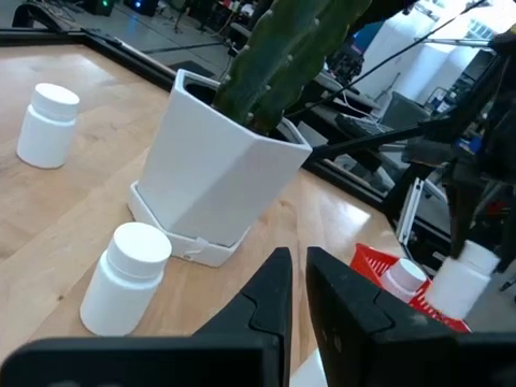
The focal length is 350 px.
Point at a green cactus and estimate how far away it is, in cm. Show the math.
Pixel: (286, 23)
Opposite edges: (250, 39), (284, 63)
Span in pixels = sqrt((284 - 250)^2 + (63 - 39)^2) = 42 px
Actual span: about 3.3 cm
Distance from the camera = focal length * actual span / span in pixels = 350 * 3.3 / 42 = 27.5 cm
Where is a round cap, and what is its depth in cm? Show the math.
Pixel: (138, 252)
Opposite edges: (113, 237), (164, 262)
Span in pixels = sqrt((164 - 113)^2 + (262 - 237)^2) = 57 px
Actual span: about 3.3 cm
Distance from the camera = focal length * actual span / span in pixels = 350 * 3.3 / 57 = 20.3 cm
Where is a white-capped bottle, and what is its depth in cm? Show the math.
Pixel: (128, 273)
Opposite edges: (97, 266), (152, 294)
Span in pixels = sqrt((152 - 97)^2 + (294 - 266)^2) = 62 px
Actual span: about 3.7 cm
Distance from the camera = focal length * actual span / span in pixels = 350 * 3.7 / 62 = 20.9 cm
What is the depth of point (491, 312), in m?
2.843
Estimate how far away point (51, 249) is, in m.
0.262
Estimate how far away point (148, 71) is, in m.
0.694
